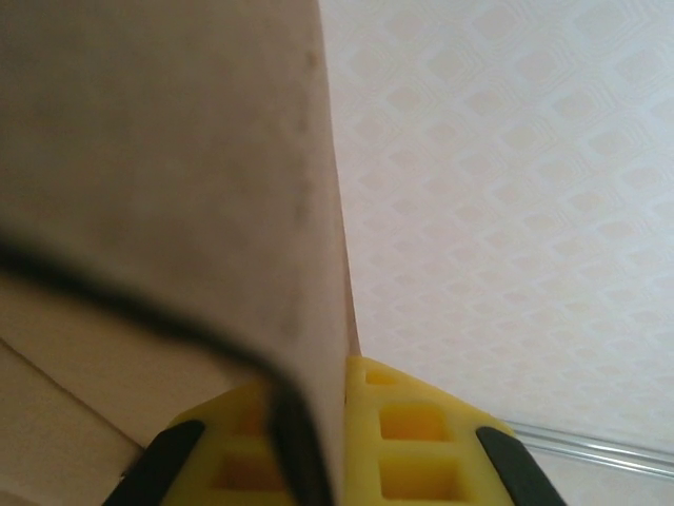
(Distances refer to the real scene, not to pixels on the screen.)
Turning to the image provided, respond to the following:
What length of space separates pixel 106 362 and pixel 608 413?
0.749 metres

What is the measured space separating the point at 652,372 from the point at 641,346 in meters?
0.064

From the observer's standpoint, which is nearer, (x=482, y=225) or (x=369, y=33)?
(x=369, y=33)

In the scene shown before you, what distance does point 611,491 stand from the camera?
2.238ft

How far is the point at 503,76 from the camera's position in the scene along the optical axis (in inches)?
13.33

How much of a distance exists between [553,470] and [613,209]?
544 millimetres

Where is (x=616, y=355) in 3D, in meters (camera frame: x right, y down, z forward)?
(0.374, 0.139, 0.543)

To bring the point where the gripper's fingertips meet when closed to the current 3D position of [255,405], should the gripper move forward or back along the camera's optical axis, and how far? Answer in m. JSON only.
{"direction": "back", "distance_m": 0.024}

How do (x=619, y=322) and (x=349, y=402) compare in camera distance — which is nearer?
(x=349, y=402)

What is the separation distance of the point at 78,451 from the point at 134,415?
22 mm

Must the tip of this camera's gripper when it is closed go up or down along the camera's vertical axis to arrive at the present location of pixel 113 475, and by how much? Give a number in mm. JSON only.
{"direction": "down", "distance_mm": 65}

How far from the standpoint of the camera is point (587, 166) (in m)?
0.371

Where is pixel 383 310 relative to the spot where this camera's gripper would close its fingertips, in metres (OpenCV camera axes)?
(0.072, 0.060, 0.528)

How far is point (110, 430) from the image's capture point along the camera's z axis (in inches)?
6.63

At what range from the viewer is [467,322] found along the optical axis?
1.920 ft

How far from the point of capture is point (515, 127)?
0.365m

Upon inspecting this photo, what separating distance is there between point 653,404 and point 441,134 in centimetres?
53.4

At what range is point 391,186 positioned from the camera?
453 mm

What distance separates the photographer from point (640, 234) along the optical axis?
1.325 ft

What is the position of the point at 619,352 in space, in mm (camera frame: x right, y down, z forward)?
(373, 133, 536)

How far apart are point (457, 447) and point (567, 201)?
16.12 inches

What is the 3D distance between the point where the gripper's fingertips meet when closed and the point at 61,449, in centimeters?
12.6

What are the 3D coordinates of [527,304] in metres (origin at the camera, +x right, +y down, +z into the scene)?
(0.243, 0.067, 0.522)

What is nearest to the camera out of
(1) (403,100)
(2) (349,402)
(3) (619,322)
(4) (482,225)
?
(2) (349,402)

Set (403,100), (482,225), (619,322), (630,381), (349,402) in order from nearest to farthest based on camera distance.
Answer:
(349,402), (403,100), (482,225), (619,322), (630,381)

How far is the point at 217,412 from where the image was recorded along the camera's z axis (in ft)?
0.222

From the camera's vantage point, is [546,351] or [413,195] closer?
[413,195]
